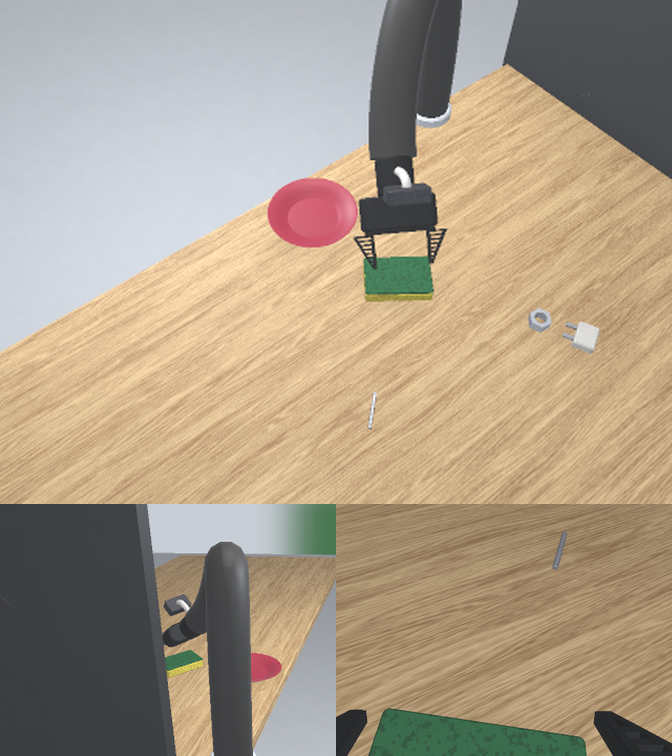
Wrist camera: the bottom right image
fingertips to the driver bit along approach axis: 0.21 m
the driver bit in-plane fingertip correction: Right by 0.08 m, up by 0.05 m
